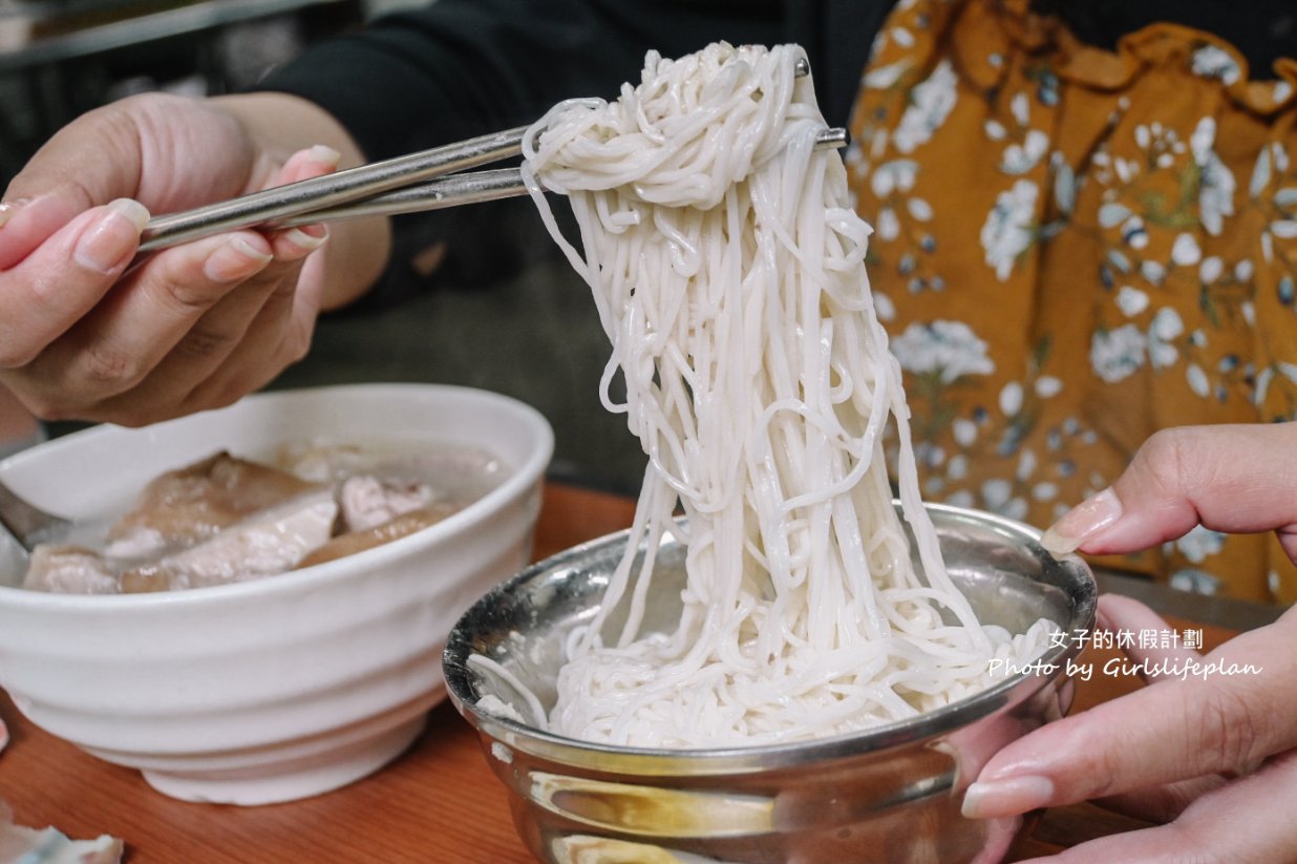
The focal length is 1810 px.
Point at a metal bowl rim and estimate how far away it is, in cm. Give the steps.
Location: (801, 747)
Endpoints: (448, 691), (1076, 654)
Size in pixels = sqrt((1076 - 448)**2 + (691 - 654)**2) = 629 px
Actual size ~ 11.4 cm
Distance = focal length * actual size / size in pixels = 1810 * 11.4 / 629 = 32.8 cm
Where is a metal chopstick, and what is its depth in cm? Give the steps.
Location: (460, 193)
Endpoints: (276, 220), (845, 135)
Size in pixels = sqrt((845 - 276)**2 + (220 - 135)**2) = 575 px
Actual size ~ 12.1 cm
Distance = focal length * actual size / size in pixels = 1810 * 12.1 / 575 = 38.1 cm
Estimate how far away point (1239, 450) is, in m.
0.370
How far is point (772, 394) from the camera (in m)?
0.401
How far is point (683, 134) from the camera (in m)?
0.373
